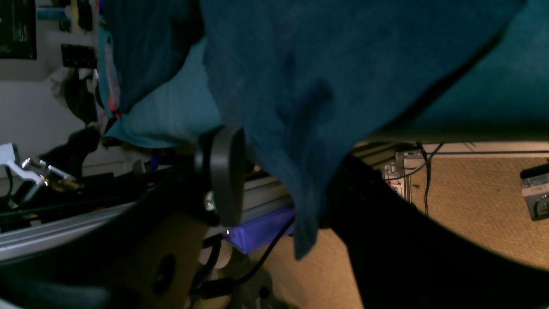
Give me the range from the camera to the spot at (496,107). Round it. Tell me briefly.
Roughly 0.07 metres from the viewpoint.

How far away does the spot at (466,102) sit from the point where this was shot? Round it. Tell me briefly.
Roughly 0.08 metres from the viewpoint.

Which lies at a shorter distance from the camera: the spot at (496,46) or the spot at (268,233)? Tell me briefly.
The spot at (496,46), I think.

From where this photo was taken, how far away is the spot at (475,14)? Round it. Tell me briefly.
About 0.07 metres from the camera.

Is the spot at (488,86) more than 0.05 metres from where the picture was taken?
Yes

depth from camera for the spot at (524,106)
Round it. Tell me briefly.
About 0.07 metres.

